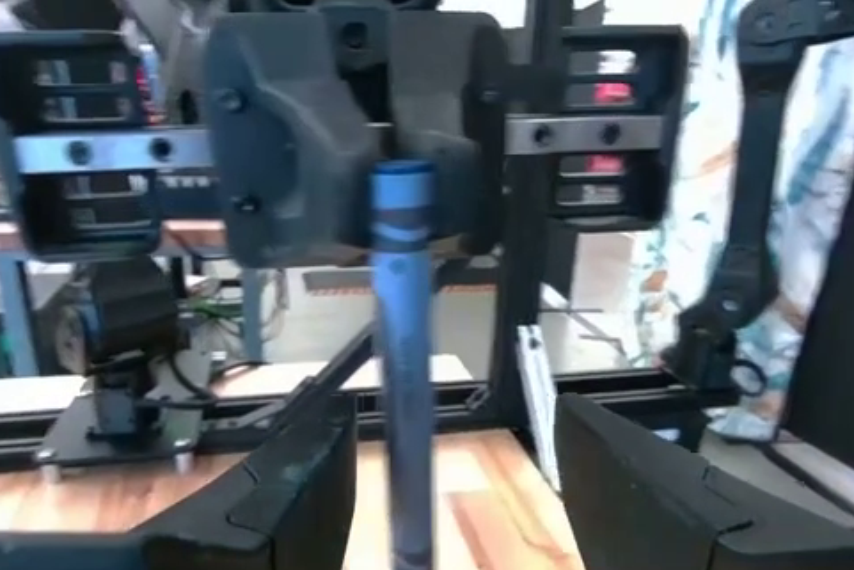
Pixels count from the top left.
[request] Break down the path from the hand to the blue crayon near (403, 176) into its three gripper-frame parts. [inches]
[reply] left by 0.4 inches, up by 1.8 inches and back by 0.1 inches
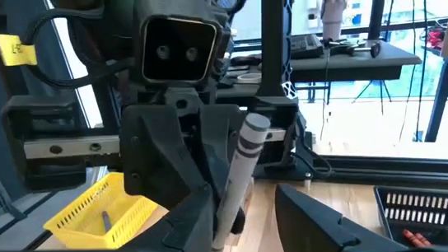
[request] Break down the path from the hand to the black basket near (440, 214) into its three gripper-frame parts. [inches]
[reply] right by 11.6 inches, down by 6.4 inches and forward by 8.7 inches
